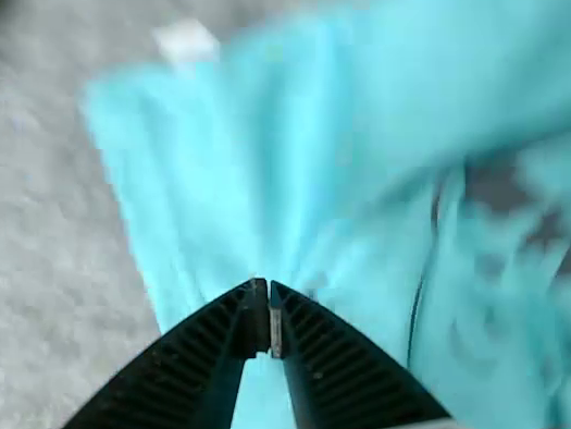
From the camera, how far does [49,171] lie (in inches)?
7.03

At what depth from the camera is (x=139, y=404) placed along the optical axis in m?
0.09

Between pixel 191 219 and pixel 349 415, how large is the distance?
4.27 inches

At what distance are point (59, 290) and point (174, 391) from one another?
12.3cm

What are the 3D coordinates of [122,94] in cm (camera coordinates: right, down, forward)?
(-5.6, -4.1, 17.0)

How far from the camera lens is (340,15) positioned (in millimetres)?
160

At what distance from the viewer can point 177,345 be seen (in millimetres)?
103

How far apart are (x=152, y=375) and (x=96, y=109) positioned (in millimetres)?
110

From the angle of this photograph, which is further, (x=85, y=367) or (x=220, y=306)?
(x=85, y=367)

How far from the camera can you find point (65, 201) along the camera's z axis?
18.2 centimetres

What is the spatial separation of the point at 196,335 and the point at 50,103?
0.358ft

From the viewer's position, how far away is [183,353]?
10.0cm

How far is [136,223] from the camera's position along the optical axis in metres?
0.18

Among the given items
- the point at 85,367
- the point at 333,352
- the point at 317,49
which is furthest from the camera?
the point at 85,367

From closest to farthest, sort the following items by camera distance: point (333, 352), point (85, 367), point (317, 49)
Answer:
1. point (333, 352)
2. point (317, 49)
3. point (85, 367)

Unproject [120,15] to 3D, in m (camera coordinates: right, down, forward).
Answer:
(-0.054, -0.065, 0.161)

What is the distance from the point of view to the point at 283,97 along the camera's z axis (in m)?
0.16

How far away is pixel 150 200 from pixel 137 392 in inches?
3.85

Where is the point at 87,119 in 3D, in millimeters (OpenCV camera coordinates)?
(-69, -33, 173)

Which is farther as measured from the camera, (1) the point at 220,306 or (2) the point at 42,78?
(2) the point at 42,78

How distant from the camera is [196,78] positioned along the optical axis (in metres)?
0.17

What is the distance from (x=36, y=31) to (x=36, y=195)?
0.187 ft
